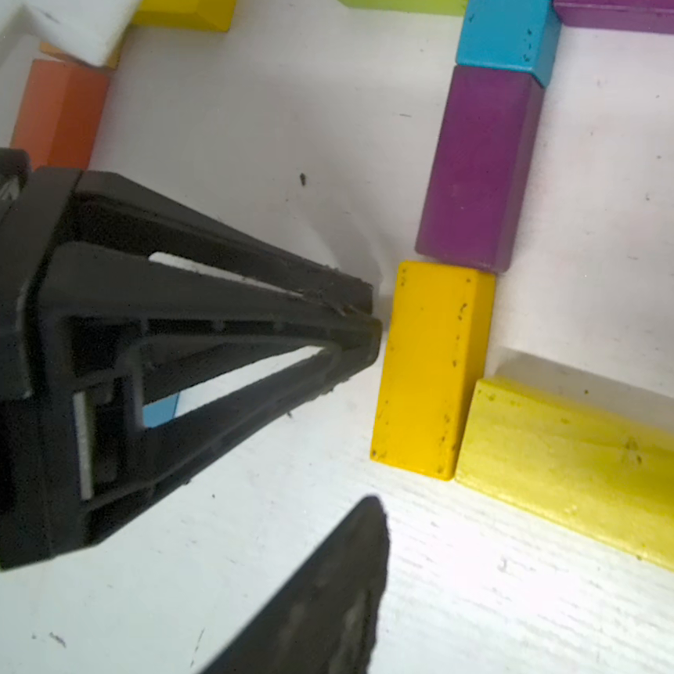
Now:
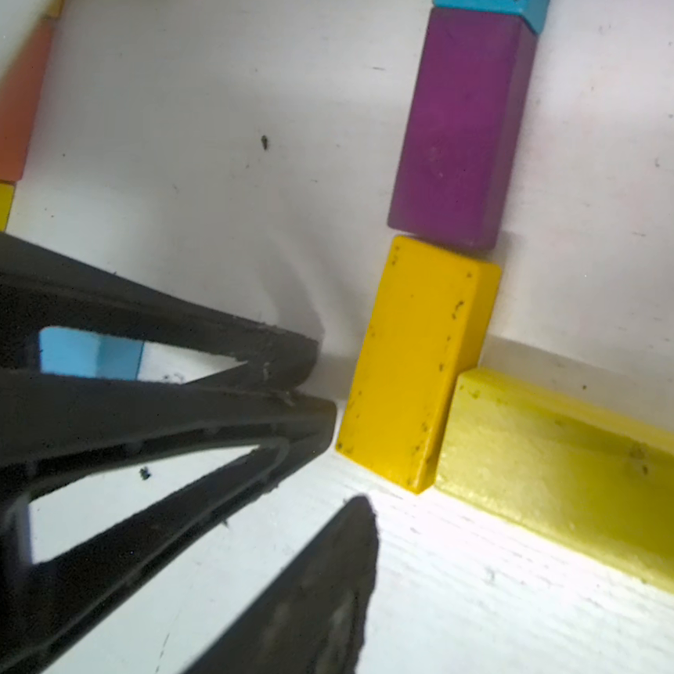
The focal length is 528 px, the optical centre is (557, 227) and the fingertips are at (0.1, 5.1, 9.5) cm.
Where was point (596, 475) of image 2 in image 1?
[596, 465]
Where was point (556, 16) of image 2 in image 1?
[561, 73]
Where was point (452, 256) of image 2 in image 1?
[460, 271]
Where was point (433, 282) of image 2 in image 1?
[439, 292]
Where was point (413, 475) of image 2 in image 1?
[441, 464]
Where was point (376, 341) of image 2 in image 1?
[396, 354]
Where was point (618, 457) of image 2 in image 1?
[616, 449]
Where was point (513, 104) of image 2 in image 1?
[525, 147]
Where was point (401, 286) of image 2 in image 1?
[413, 301]
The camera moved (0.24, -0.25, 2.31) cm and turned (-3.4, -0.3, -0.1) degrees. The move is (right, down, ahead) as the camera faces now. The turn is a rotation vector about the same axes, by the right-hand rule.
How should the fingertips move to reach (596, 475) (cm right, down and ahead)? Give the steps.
Same point in image 1: (596, 465)
Lens distortion: small
Corrected for the turn = (596, 465) rotated by (3.4, 0.3, 0.1) degrees = (597, 428)
Shift in y = 428 - 475 = -47 px
Pixels from centre = 428 - 227 = 201 px
Depth = (focal length * move down - pixels from centre * move ahead) / shift = (528 * (-0.25) - 201 * 2.31) / (-47) = (-132 - 464.31) / (-47) = -596.31 / (-47) = 12.7 cm
Right of the camera ≈ 0.9 cm
Down from the camera ≈ 5.6 cm
Offset = (right, down, depth) - fingertips = (0.9, 5.6, 12.7) - (0.1, 5.1, 9.5) = (0.8, 0.5, 3.2) cm
Between the fingers? no
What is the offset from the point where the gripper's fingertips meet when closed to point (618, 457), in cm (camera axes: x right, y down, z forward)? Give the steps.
Same point in image 1: (616, 449)
Lens distortion: small
Corrected for the turn = (616, 449) rotated by (3.4, 0.3, 0.1) degrees = (617, 413)
Shift in y = 413 - 457 = -44 px
Pixels from centre = 413 - 227 = 186 px
Depth = (focal length * move down - pixels from centre * move ahead) / shift = (528 * (-0.25) - 186 * 2.31) / (-44) = (-132 - 429.66) / (-44) = -561.66 / (-44) = 12.8 cm
Right of the camera ≈ 1.5 cm
Down from the camera ≈ 5.2 cm
Offset = (right, down, depth) - fingertips = (1.5, 5.2, 12.8) - (0.1, 5.1, 9.5) = (1.4, 0.1, 3.3) cm
Between the fingers? no
